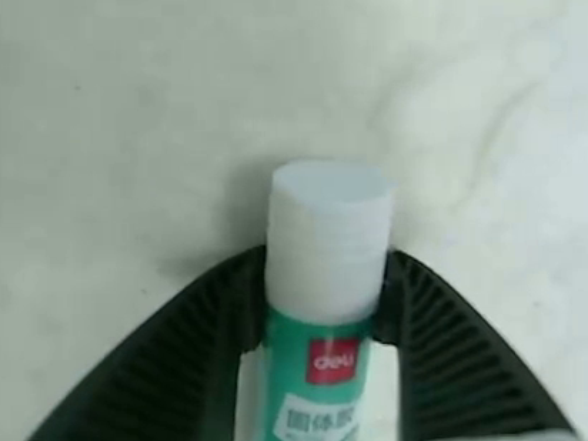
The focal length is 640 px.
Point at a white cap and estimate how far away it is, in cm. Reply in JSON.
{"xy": [328, 211], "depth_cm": 11.5}
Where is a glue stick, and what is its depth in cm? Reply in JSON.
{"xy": [321, 393], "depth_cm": 12.3}
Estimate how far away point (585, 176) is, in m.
0.13
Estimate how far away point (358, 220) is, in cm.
11.6
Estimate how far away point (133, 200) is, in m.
0.13
